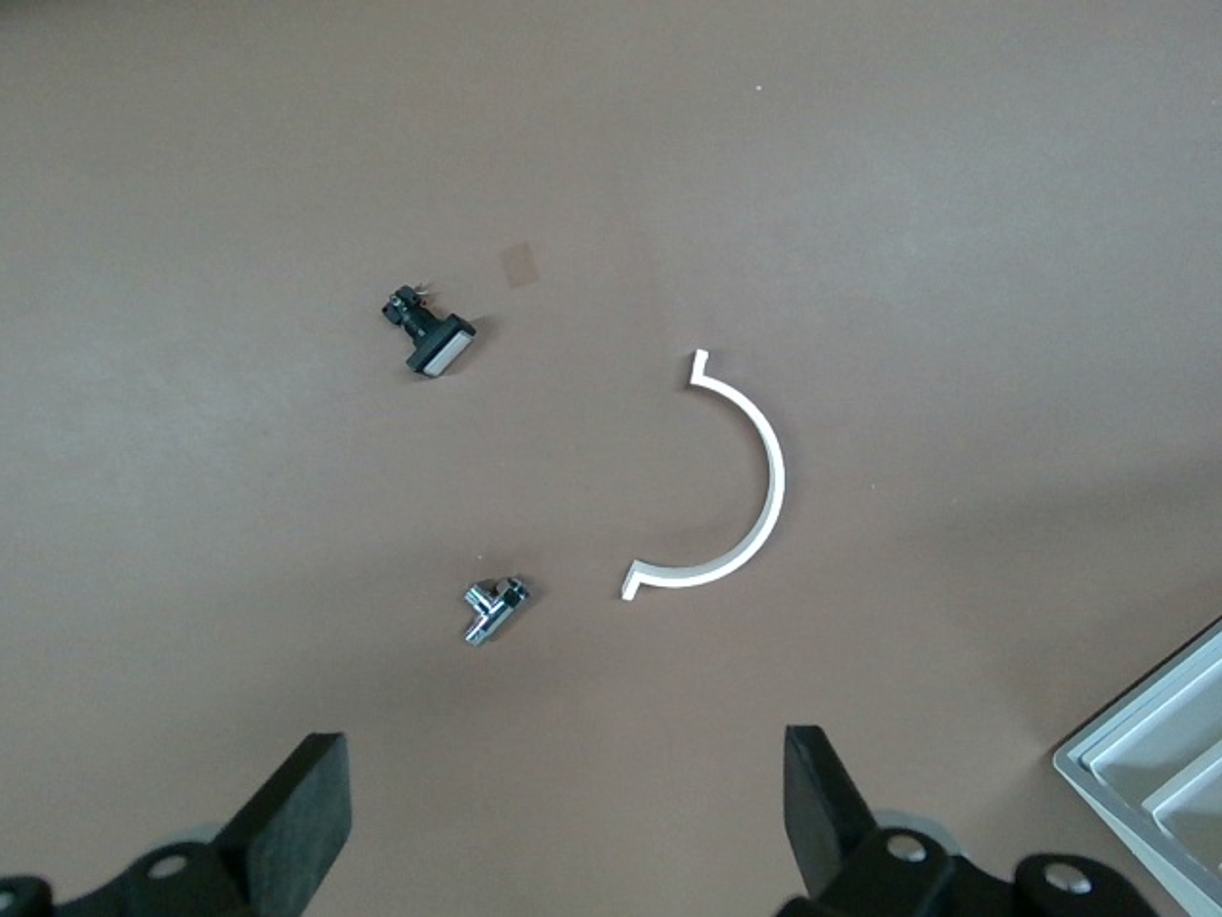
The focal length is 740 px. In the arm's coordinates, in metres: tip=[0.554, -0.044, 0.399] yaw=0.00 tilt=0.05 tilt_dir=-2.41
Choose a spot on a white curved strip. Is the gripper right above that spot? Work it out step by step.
White curved strip: pixel (642, 574)
Where the gripper would land: (623, 484)
Gap right in the image ≈ 0.014 m
Gap up in the image ≈ -0.065 m
Image right, in the arm's axes = (cos(yaw), sin(yaw)) = (cos(0.00), sin(0.00)) = (1.000, 0.000)
Image up, in the arm's axes = (-sin(yaw), cos(yaw)) = (0.000, 1.000)
Move = gap right × image right + gap up × image up = 0.014 × (1.000, 0.000) + (-0.065) × (0.000, 1.000) = (0.014, -0.065) m
Target = tip + move = (0.554, -0.044) + (0.014, -0.065) = (0.568, -0.109) m
Length of the move = √(0.014² + (-0.065)²) = 0.066 m
Lined up (within 0.02 m)? 0.066 ≥ 0.02, so no
